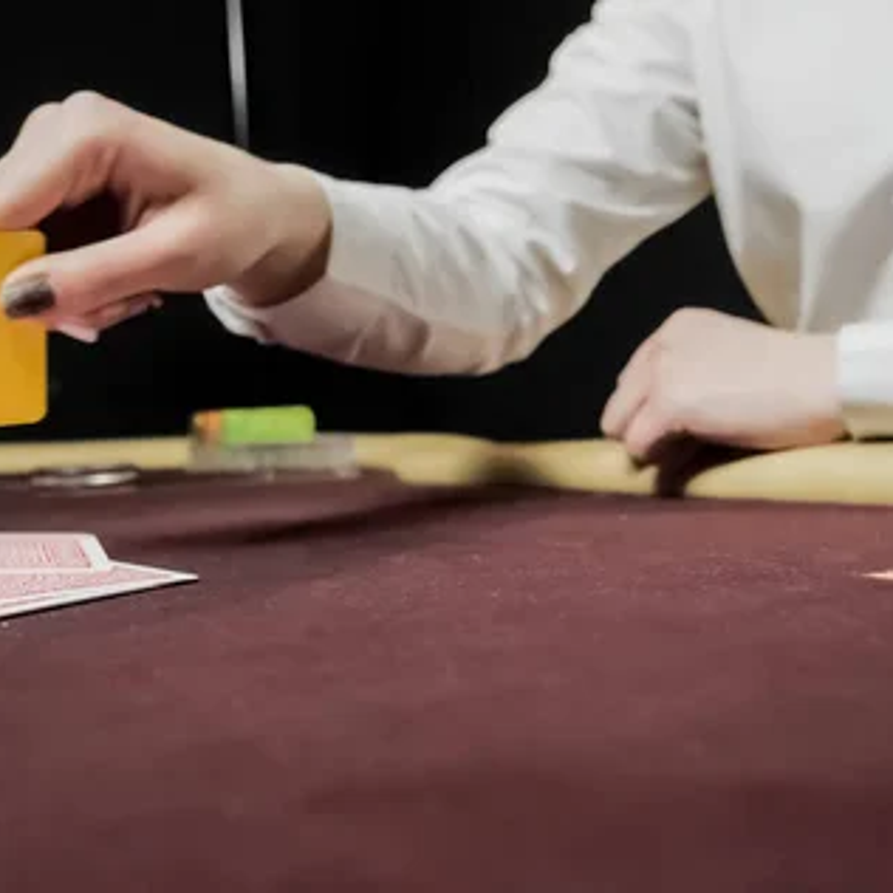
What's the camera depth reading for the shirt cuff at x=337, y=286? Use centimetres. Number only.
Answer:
87.2
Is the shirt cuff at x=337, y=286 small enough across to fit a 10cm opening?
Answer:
yes
